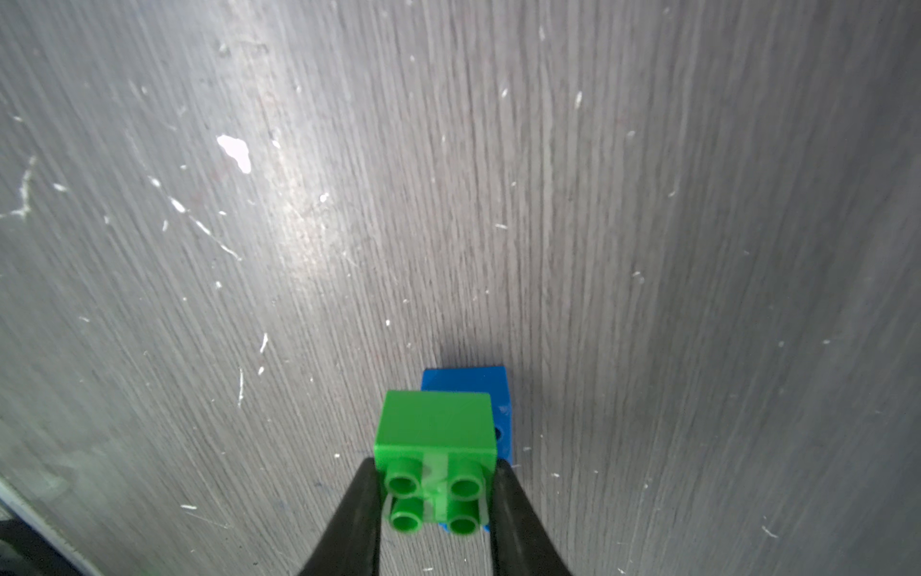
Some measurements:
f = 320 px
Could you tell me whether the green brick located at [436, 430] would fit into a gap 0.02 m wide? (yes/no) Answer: no
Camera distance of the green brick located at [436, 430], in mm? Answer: 86 mm
